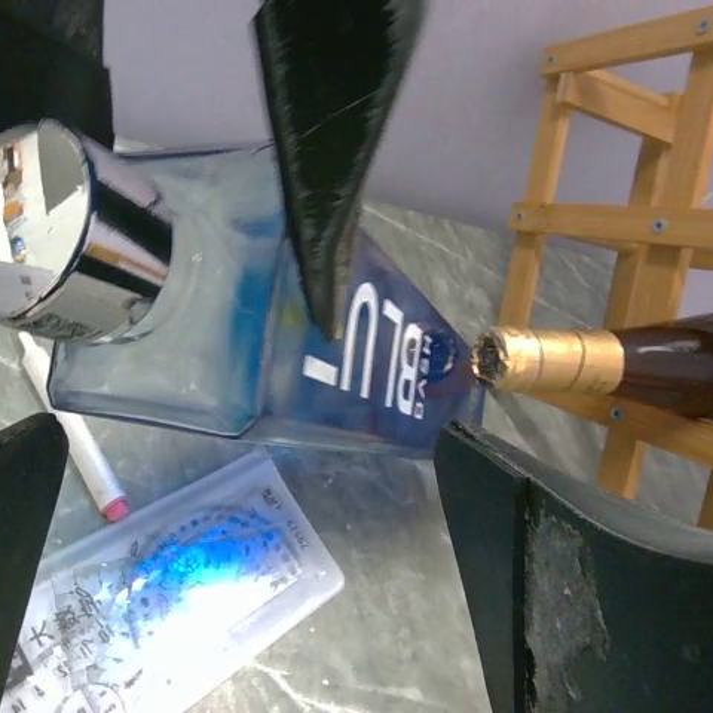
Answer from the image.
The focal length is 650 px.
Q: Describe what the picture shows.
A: Dark gripper fingers reach over a grey veined surface with a clear and blue square bottle lying on its side, a shiny cylinder, a white pen, a clear plastic pouch lit by blue light, and a gold-necked bottle in a wooden rack.
Q: In this image, is the wine rack at (672, 223) less than 120mm from the tips of the fingers? (Y/N)
A: N
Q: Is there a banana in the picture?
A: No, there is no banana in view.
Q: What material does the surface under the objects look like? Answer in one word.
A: Marble
